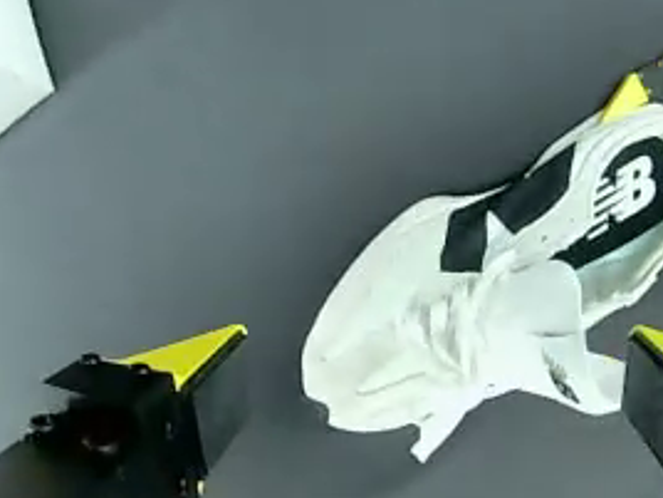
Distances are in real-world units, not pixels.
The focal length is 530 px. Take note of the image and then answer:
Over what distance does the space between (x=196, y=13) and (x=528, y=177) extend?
24.1cm

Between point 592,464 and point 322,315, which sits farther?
point 592,464

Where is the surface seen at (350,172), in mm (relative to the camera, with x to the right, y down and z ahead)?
(12, -48, 330)

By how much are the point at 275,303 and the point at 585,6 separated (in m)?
0.29

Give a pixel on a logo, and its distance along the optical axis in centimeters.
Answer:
(629, 192), 28.1 centimeters

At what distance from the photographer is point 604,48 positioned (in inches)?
12.02

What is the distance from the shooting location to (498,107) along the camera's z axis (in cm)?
31.7

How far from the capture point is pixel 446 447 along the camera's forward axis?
351 mm

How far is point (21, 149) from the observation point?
0.35 m

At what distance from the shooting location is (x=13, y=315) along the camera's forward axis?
0.36 m

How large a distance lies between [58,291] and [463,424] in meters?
0.31

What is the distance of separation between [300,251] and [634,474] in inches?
12.44

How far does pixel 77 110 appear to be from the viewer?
33.8 centimetres

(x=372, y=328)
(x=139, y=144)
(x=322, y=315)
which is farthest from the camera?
(x=139, y=144)

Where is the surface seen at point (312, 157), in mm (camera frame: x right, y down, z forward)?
(-12, -58, 330)

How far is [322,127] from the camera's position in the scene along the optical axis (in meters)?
0.33

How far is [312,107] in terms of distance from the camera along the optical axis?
32.6 centimetres

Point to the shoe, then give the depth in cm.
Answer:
(471, 298), 25.0 cm

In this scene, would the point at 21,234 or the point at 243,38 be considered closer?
the point at 243,38
